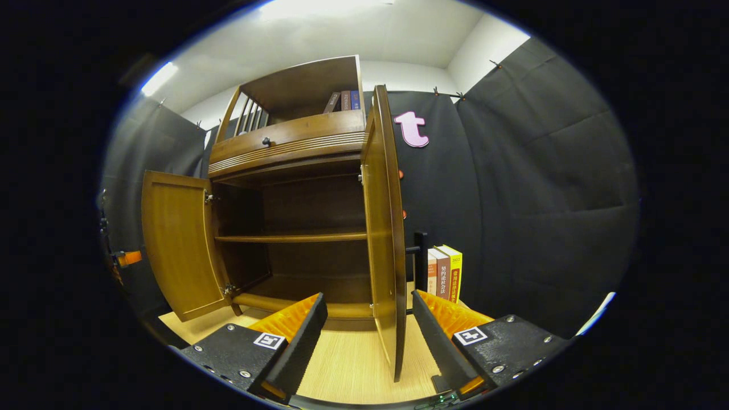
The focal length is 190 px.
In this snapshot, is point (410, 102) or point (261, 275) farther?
point (410, 102)

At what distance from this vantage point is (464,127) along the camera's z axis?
40.72 inches

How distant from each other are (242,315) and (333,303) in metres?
0.437

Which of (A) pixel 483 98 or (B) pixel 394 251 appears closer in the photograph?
(B) pixel 394 251

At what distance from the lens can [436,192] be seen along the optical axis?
1.009 metres

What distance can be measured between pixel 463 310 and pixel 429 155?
1.078m

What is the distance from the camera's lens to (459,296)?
3.119 feet

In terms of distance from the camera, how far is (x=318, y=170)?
60.4 cm

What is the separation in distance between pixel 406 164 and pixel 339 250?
66.7cm

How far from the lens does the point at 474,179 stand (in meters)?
0.990

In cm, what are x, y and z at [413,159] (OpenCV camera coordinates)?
(28.7, -33.8, 102.4)

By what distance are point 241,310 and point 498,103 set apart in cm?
183.8

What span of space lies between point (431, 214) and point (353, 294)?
66.0 centimetres

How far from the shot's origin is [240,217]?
0.649 m

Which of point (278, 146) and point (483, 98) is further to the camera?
point (483, 98)

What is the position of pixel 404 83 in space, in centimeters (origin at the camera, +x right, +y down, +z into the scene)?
(32.4, -119.4, 114.5)

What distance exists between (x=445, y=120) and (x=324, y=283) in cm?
133.5

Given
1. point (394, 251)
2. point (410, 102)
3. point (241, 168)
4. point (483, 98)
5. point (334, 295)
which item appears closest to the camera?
point (394, 251)

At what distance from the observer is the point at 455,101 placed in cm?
105.8

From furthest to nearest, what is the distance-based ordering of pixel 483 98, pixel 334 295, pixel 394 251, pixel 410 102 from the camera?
pixel 410 102 → pixel 483 98 → pixel 334 295 → pixel 394 251

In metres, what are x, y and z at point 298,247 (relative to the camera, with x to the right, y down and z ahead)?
(-0.340, 0.219, 0.852)

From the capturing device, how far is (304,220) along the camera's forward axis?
0.828 metres

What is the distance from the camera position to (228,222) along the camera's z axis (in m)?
0.566
